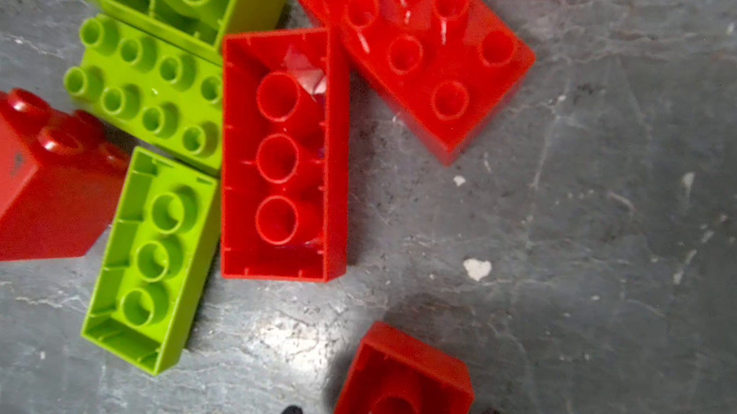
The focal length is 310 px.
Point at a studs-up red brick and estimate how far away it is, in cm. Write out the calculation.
Location: (45, 169)
Edge pixels: (45, 101), (45, 258)
Apparent span = 258 - 101 = 157 px
Actual span ≈ 5.0 cm
Depth = focal length * actual span / apparent span = 310 * 5.0 / 157 = 9.9 cm
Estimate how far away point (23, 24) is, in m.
0.126
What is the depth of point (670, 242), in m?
0.093
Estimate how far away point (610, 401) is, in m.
0.096
